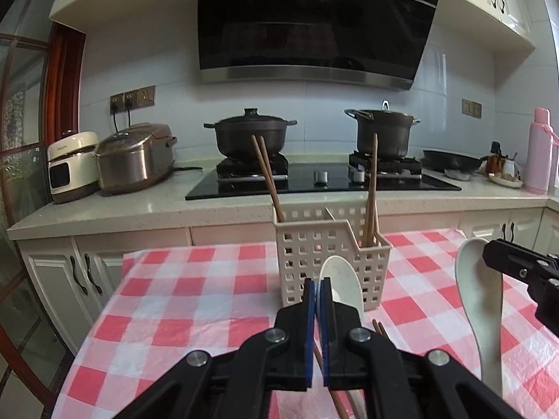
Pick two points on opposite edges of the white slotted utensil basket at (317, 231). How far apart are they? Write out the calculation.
Actual span: about 13.9 cm
Edges: (278, 260), (389, 253)
Span in pixels = sqrt((389 - 278)^2 + (260 - 253)^2) = 111 px
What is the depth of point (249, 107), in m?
0.957
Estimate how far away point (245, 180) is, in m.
0.695
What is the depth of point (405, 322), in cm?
32.4
